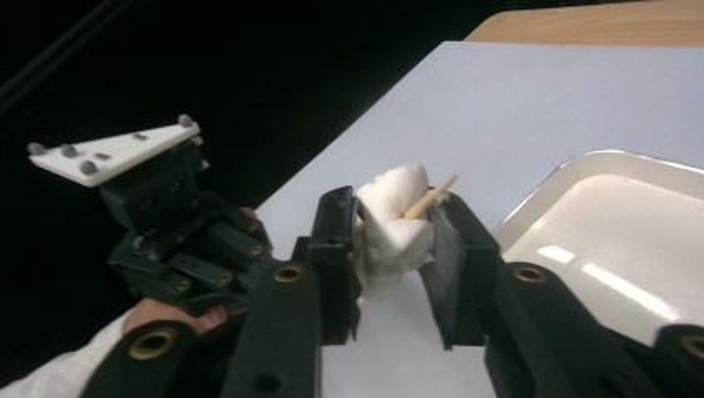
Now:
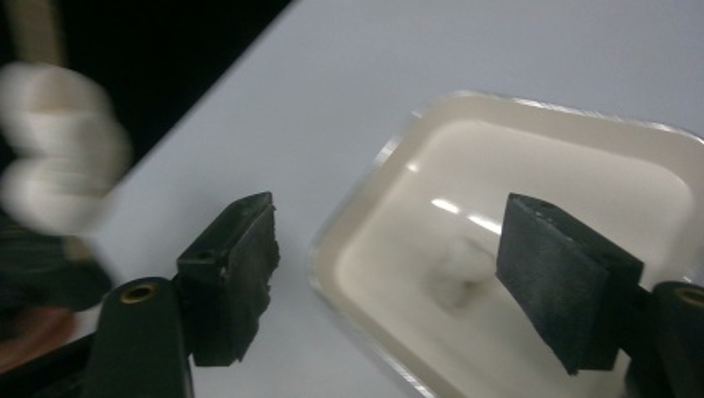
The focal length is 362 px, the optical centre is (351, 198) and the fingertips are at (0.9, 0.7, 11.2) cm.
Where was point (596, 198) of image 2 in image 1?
out of view
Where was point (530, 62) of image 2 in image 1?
[684, 126]
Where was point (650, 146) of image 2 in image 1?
out of view
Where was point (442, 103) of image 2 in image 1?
[586, 157]
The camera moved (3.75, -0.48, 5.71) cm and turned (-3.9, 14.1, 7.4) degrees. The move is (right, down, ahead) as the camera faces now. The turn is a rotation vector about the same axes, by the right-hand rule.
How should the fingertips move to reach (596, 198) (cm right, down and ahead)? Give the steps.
In image 1: out of view, so can't triangulate
Estimated depth ≈ 16.8 cm
Right of the camera = (x - centre x) * depth / focal length = (596 - 351) * 16.8 / 362 = 11.4 cm
Down from the camera = (y - centre y) * depth / focal length = (198 - 198) * 16.8 / 362 = 0.0 cm
From the fingertips = (right, down, depth) - fingertips = (11.4, 0.0, 16.8) - (0.9, 0.7, 11.2) = (10.5, -0.7, 5.6) cm
Between the fingers? no
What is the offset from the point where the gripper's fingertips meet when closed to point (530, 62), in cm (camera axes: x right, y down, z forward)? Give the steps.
In image 1: (684, 126)
Lens distortion: small
Corrected for the turn = (684, 126) rotated by (3.9, -14.1, -7.4) degrees = (541, 83)
Shift in y = 83 - 62 = 21 px
Pixels from centre = 83 - 198 = -115 px
Depth = (focal length * move down - pixels from centre * move ahead) / shift = (362 * (-0.48) - (-115) * 5.71) / 21 = (-173.76 - (-656.65)) / 21 = 482.89 / 21 = 23.0 cm
Right of the camera ≈ 11.5 cm
Down from the camera ≈ -8.8 cm
From the fingertips = (right, down, depth) - fingertips = (11.5, -8.8, 23.0) - (0.9, 0.7, 11.2) = (10.6, -9.5, 11.8) cm
Between the fingers? no
